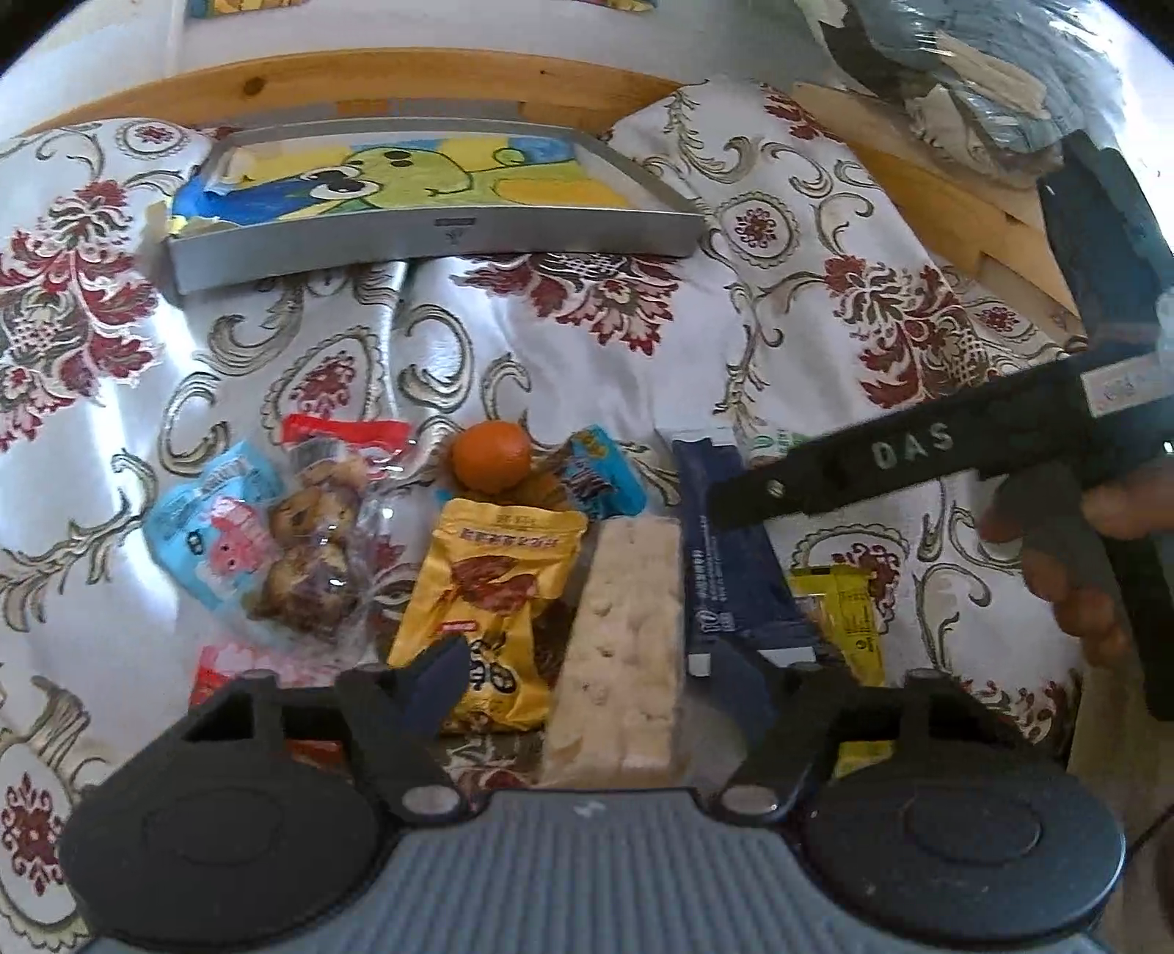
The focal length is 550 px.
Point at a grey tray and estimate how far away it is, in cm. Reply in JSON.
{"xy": [441, 235], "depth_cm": 28.3}
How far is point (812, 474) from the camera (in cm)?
15.3
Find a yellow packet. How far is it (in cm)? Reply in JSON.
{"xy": [492, 588], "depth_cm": 20.3}
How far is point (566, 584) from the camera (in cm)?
20.8
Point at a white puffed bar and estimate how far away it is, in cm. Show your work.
Pixel: (624, 639)
Opposite edges: (567, 649), (681, 655)
Size in the image = sqrt((681 - 567)^2 + (655 - 649)^2) = 114 px
Real size: about 3.5 cm
Depth = focal length * real size / size in the image = 550 * 3.5 / 114 = 16.9 cm
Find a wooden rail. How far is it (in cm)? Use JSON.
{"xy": [404, 74], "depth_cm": 37.0}
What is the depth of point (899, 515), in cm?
24.9
